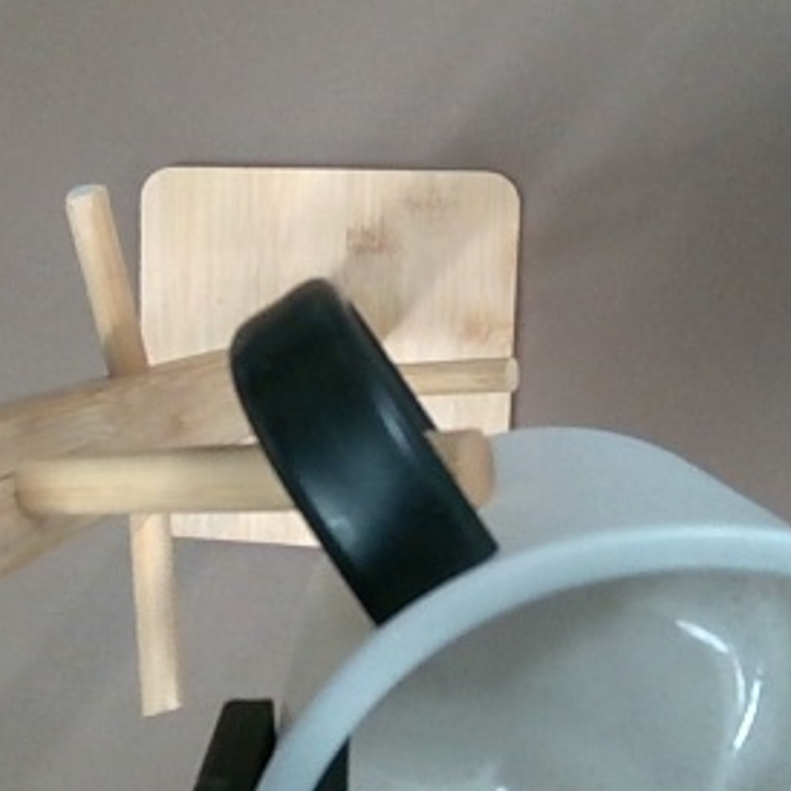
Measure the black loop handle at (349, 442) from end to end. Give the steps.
True span ≈ 3.5 cm
Edge pixels: (268, 309), (437, 584)
Span in pixels = √((437 − 268)² + (584 − 309)²) = 323 px
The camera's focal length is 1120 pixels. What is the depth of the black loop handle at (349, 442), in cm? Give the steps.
Distance from the camera = focal length × true span / span in pixels = 1120 × 3.5 / 323 = 12.1 cm
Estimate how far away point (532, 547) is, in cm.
11.6
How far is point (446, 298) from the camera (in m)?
0.47
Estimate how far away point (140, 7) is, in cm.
48.3
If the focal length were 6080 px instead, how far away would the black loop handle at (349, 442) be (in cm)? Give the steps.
Distance from the camera = focal length × true span / span in pixels = 6080 × 3.5 / 323 = 65.9 cm
